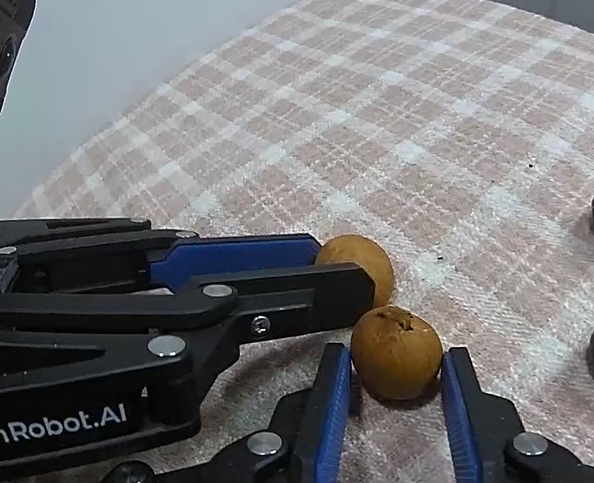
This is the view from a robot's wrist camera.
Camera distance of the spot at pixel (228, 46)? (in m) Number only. 0.315
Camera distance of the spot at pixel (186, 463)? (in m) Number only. 0.130
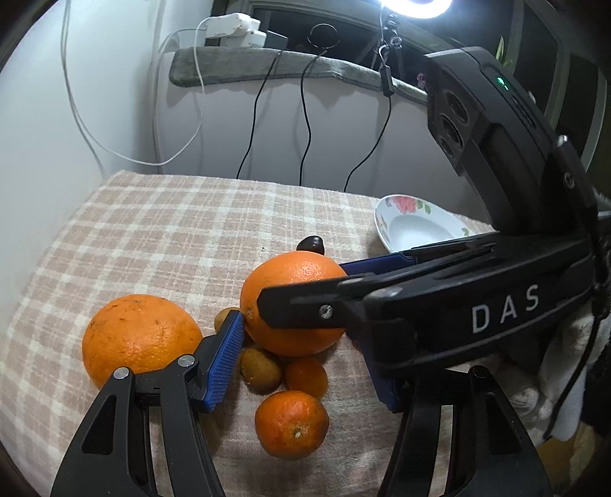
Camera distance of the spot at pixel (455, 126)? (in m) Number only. 0.080
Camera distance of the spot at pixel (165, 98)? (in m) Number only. 0.334
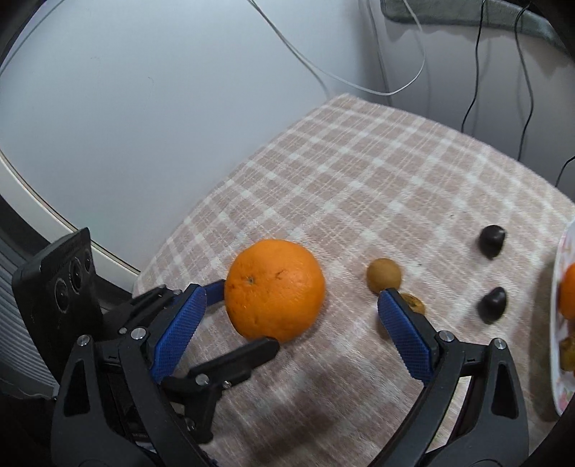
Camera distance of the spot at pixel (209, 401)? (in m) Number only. 0.076
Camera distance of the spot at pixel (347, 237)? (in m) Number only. 0.183
